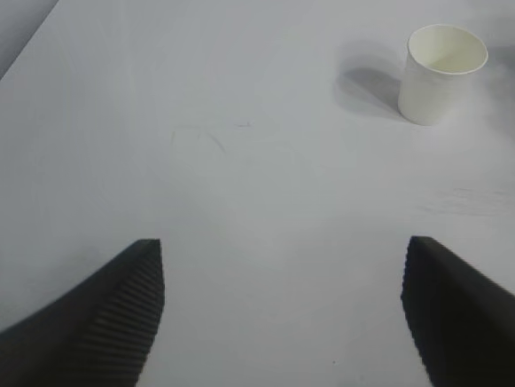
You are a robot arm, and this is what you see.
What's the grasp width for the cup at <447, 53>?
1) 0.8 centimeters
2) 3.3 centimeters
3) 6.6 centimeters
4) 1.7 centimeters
3
